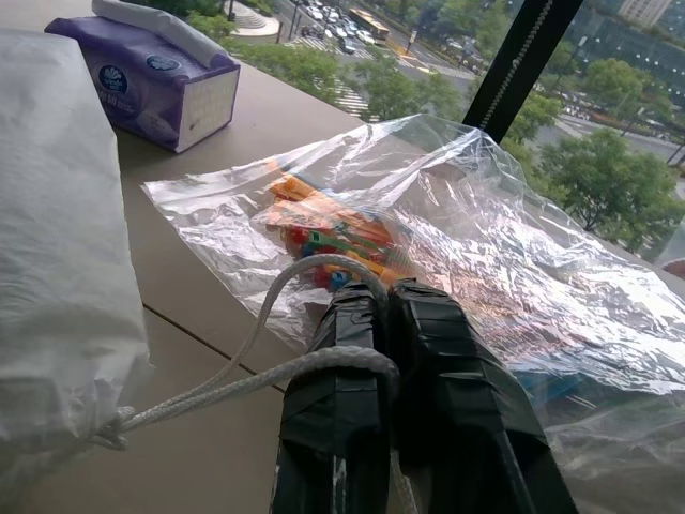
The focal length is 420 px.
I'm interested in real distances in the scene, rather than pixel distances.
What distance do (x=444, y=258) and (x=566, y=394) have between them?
0.095 m

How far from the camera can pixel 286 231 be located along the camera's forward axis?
0.260m

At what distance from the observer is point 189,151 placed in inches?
13.61

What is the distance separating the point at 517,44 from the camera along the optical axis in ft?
1.934

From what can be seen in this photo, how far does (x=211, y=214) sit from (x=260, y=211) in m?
0.032

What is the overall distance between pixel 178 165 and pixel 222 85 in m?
0.085

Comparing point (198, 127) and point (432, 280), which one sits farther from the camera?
point (198, 127)

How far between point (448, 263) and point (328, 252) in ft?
0.238

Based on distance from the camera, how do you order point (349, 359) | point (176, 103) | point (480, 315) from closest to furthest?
point (349, 359) < point (480, 315) < point (176, 103)

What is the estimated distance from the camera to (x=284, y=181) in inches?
11.54

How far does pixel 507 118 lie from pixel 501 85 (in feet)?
0.164

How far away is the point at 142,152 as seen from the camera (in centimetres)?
32.2

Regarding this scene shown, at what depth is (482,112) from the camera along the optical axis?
0.643 m

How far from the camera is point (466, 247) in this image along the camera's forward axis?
0.265 metres

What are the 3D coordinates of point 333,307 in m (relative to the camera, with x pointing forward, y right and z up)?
(0.079, -0.001, -0.009)

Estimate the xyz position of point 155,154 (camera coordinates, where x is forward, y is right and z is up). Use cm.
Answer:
(32.6, -14.1, 8.1)

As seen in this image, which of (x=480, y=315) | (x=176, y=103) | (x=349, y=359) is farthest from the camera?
(x=176, y=103)

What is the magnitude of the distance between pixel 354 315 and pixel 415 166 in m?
0.236

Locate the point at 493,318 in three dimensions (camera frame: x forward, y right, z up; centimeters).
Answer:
(23.1, 8.6, -3.3)

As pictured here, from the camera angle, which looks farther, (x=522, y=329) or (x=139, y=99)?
(x=139, y=99)

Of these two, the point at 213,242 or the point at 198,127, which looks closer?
the point at 213,242

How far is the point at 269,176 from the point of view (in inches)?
11.61

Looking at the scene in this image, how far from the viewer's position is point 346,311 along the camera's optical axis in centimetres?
7.5
